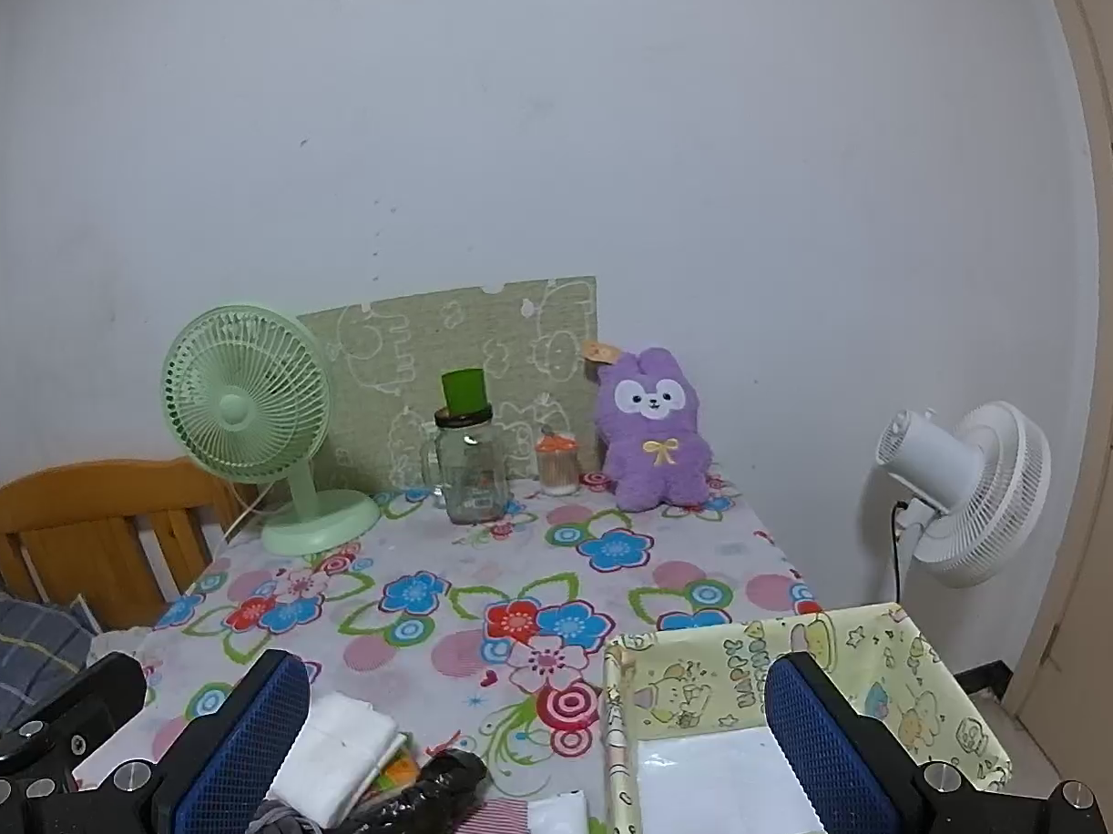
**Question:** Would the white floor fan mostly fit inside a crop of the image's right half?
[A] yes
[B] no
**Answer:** A

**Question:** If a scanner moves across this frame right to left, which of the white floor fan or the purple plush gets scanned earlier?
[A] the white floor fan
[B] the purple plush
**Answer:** A

